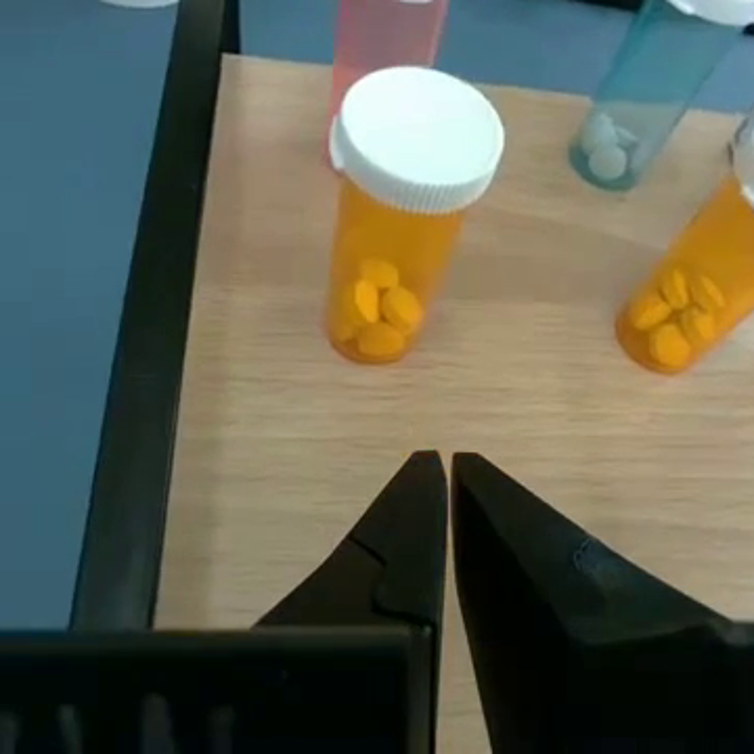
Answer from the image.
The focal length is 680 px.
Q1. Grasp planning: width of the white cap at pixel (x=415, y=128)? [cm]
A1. About 2.7 cm, judging by the image.

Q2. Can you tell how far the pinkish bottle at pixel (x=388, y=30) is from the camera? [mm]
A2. 144 mm or so.

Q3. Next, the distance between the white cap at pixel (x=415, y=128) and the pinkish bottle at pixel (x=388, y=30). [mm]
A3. approx 47 mm

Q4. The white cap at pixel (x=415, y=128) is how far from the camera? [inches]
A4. 4.4 in from the camera.

